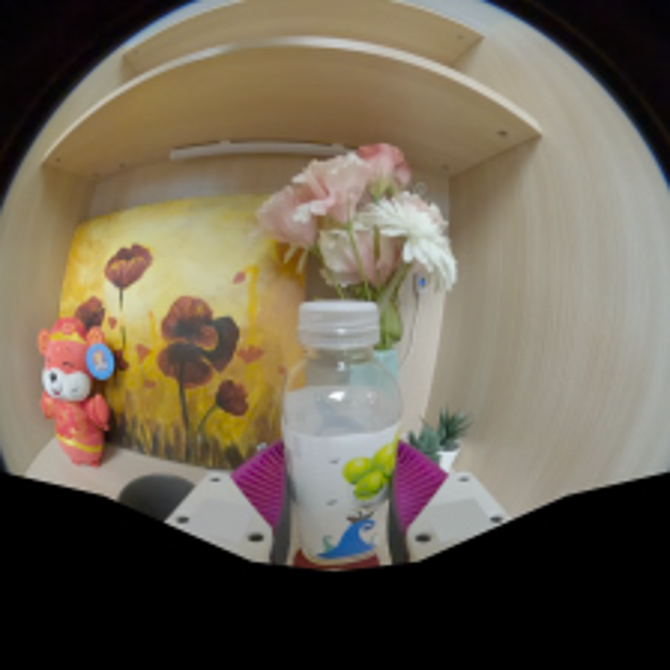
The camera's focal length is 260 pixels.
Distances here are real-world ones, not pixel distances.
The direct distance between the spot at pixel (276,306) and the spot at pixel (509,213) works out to 33.9 cm.
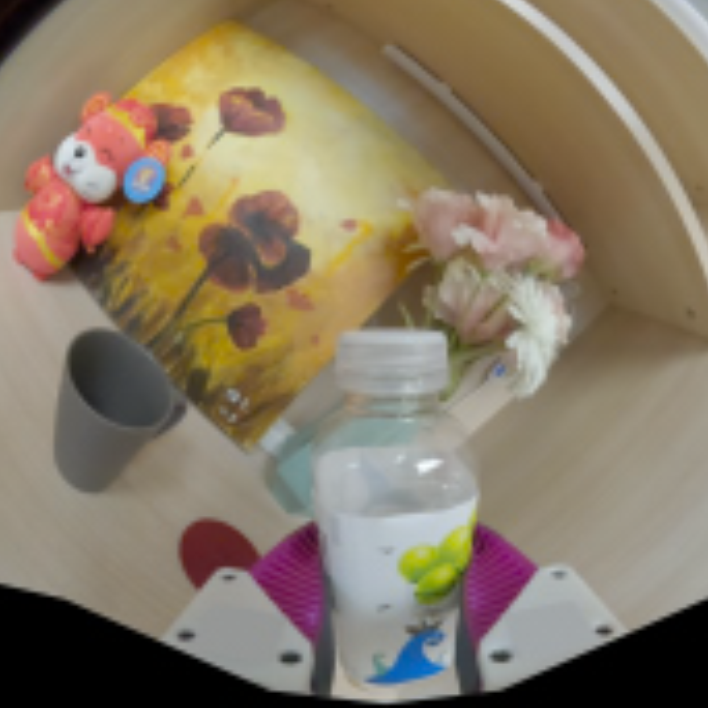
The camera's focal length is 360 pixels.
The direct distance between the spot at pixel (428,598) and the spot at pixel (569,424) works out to 36.2 cm.
